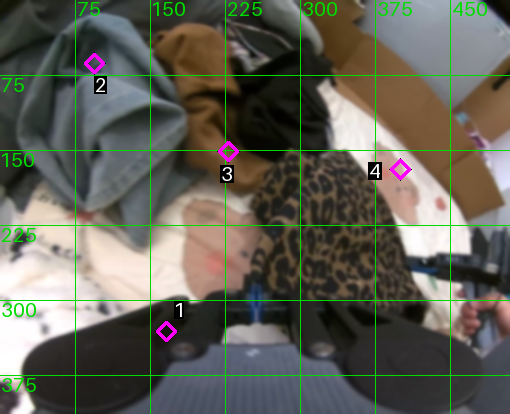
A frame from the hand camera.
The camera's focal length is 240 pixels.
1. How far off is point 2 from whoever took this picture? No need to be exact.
Roughly 19cm.
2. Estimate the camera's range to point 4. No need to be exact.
Roughly 53cm.
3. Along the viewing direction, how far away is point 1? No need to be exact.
Roughly 7cm.
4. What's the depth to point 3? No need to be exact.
Roughly 31cm.
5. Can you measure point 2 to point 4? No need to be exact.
Roughly 68cm.
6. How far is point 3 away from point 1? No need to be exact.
Roughly 27cm.
